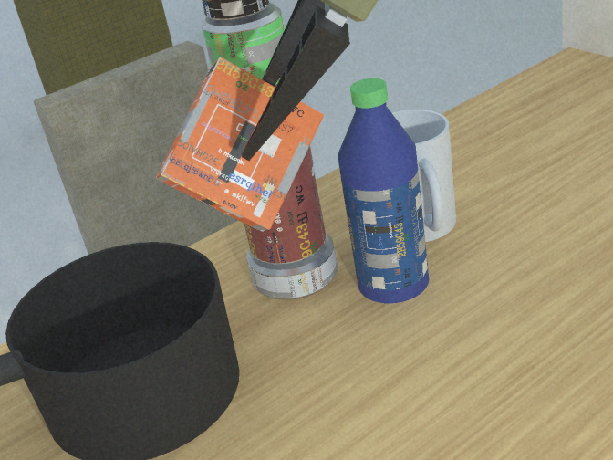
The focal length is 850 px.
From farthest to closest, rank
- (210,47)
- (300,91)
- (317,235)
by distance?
(317,235), (210,47), (300,91)

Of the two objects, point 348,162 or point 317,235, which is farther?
point 317,235

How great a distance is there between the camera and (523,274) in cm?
78.1

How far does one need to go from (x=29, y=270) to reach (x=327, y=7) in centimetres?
184.4

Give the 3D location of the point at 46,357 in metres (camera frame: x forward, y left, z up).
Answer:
(0.732, 0.221, -0.109)

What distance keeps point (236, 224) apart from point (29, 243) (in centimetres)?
149.1

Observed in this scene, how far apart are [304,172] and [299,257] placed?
84mm

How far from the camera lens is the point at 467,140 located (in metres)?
1.017

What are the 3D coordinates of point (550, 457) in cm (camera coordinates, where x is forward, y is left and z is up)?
(59.9, -17.3, -16.2)

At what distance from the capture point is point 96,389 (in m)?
0.617

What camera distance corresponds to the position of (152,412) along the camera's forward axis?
639 mm

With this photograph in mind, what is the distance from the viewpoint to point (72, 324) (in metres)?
0.757

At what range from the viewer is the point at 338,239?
0.879 meters

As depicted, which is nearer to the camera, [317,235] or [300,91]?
[300,91]

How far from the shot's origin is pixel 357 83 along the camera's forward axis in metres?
0.705

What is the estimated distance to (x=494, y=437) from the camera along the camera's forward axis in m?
0.623

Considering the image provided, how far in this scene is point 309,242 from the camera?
2.575 ft

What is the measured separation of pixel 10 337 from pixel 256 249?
0.233 metres

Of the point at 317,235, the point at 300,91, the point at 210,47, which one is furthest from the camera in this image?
the point at 317,235

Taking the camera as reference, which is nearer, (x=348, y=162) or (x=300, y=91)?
(x=300, y=91)

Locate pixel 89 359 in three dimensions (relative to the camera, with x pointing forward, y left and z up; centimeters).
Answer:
(77.2, 19.5, -11.6)

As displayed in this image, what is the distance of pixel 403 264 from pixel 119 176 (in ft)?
4.021

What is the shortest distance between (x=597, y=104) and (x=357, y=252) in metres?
0.454
